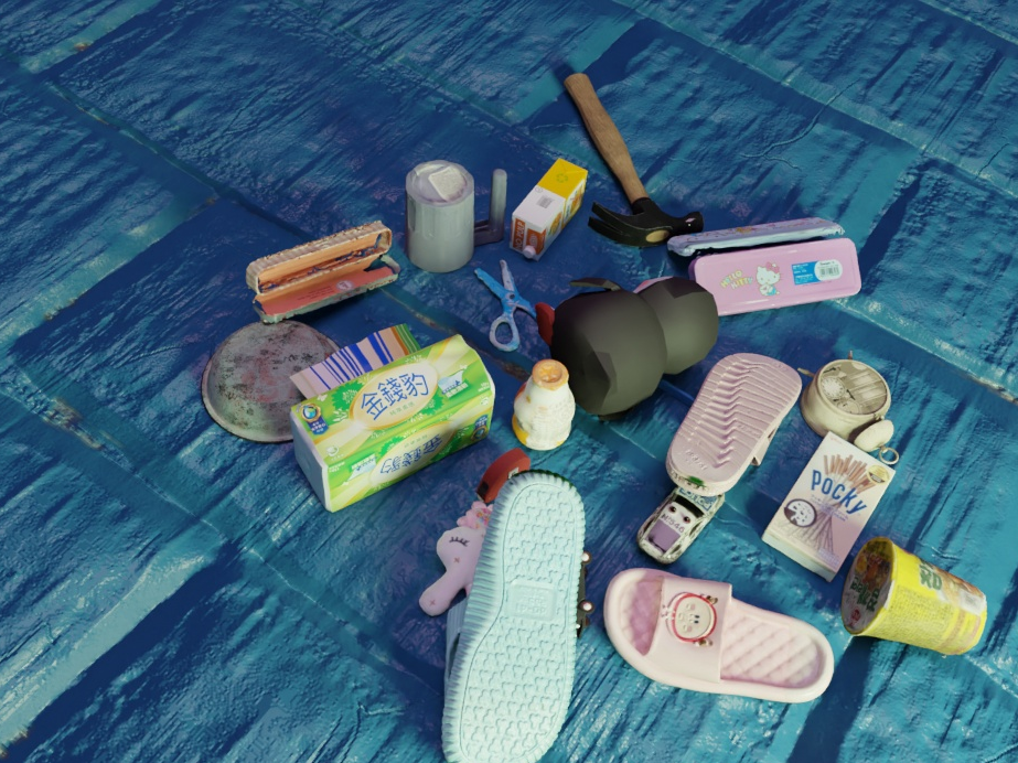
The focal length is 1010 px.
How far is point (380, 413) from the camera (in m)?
0.963
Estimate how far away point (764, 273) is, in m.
1.194
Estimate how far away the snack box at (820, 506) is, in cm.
105.3
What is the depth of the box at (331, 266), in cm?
112.1
